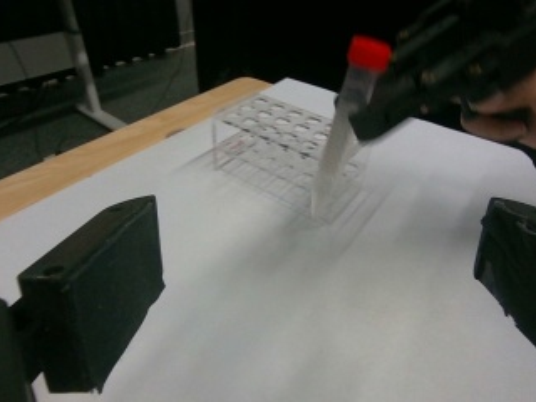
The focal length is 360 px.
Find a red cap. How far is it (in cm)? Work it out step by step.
Position in the image: (369, 51)
Edge pixels: (350, 48), (389, 58)
Apparent size = √((389 − 350)² + (58 − 48)²) = 40 px
Physical size ≈ 2.1 cm
Depth = focal length × physical size / apparent size = 360 × 2.1 / 40 = 18.9 cm
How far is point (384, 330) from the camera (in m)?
0.278
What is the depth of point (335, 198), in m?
0.398
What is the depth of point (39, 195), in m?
0.398
